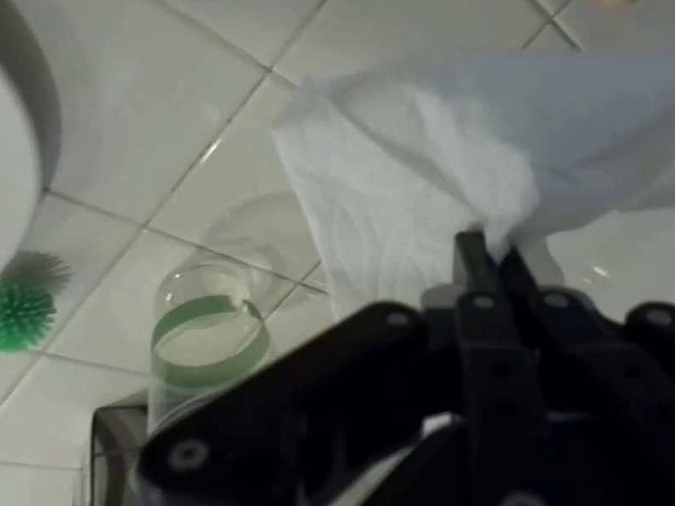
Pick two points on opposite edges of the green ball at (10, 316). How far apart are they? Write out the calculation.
Actual span ≈ 3.5 cm
Edge pixels: (2, 352), (19, 284)
Span in pixels = √((19 - 2)² + (352 - 284)²) = 70 px
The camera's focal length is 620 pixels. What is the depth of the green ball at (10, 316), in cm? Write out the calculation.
Depth = focal length · actual span / span in pixels = 620 · 3.5 / 70 = 31.0 cm
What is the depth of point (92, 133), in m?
0.29
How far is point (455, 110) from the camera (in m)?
0.17
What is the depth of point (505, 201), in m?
0.16
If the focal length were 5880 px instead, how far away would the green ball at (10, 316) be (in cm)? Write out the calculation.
Depth = focal length · actual span / span in pixels = 5880 · 3.5 / 70 = 294.0 cm
